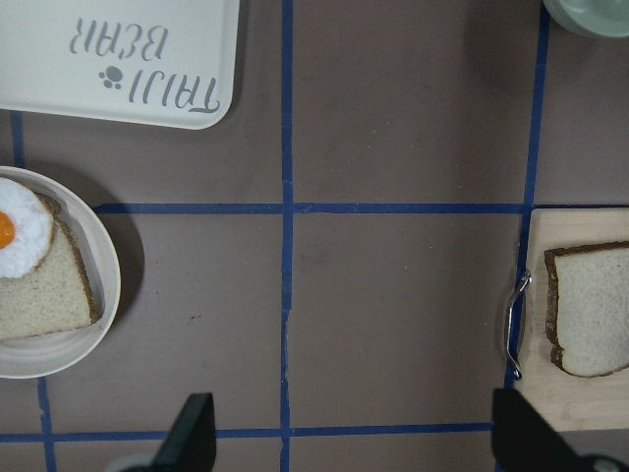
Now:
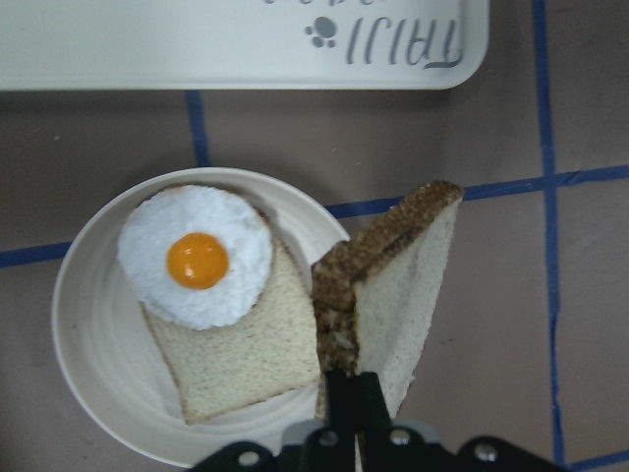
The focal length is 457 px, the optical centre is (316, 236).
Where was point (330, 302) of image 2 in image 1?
moved
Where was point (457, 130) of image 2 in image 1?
[214, 160]
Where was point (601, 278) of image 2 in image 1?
[328, 288]
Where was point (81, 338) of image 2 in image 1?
out of view
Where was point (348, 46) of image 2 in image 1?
[131, 89]
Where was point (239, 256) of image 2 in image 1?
[24, 230]
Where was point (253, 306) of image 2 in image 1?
[35, 267]
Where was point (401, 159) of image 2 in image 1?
[168, 176]
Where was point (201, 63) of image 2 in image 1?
[20, 90]
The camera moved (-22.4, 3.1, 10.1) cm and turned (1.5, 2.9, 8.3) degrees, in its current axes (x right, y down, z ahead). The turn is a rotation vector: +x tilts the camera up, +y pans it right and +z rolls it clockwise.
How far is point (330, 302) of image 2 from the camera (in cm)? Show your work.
Match in image 1: it moved, so can't triangulate
Depth ≈ 15.0 cm
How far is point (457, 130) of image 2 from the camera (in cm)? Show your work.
Match in image 1: (214, 160)
Lens distortion: small
With the camera's turn undone = (214, 160) rotated by (-1.5, -2.9, -8.3) degrees = (181, 189)
Parallax in x = 181 - 457 = -276 px
Pixels from centre = 181 - 316 = -135 px
Depth = (focal length * move right - pixels from centre * move ahead) / parallax = (457 * (-22.4) - (-135) * 10.1) / (-276) = (-10236.8 - (-1363.5)) / (-276) = -8873.3 / (-276) = 32.1 cm
